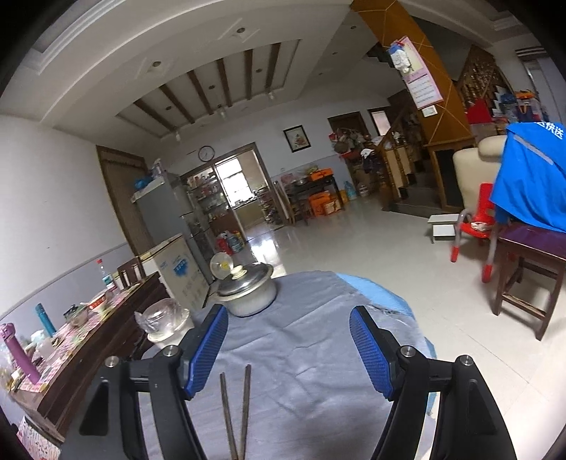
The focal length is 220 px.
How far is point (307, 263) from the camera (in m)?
2.50
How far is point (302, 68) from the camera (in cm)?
283.9
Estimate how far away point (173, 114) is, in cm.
276.1
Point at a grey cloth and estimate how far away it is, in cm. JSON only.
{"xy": [315, 404], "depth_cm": 30.3}
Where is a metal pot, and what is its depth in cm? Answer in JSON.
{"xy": [248, 289], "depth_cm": 63.6}
